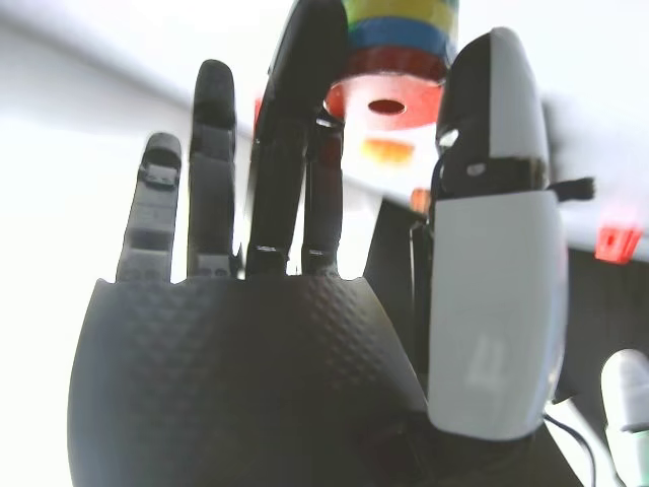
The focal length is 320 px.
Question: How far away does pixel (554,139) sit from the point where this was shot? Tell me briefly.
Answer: It's roughly 19.7 cm from the lens.

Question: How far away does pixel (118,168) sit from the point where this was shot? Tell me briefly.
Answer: It's roughly 32.9 cm from the lens.

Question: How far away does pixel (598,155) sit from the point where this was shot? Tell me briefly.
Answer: It's roughly 20.4 cm from the lens.

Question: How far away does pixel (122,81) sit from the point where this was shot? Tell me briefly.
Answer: It's roughly 30.6 cm from the lens.

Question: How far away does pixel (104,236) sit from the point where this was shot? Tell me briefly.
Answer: It's roughly 33.2 cm from the lens.

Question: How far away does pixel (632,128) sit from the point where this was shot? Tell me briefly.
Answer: It's roughly 15.9 cm from the lens.

